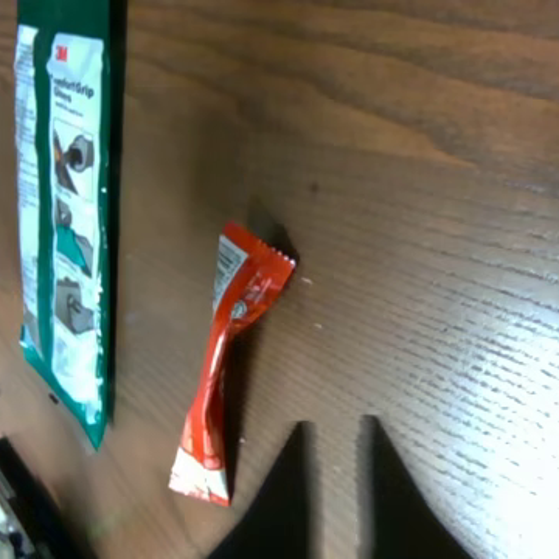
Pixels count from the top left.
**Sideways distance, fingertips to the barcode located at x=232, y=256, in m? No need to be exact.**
left by 0.04

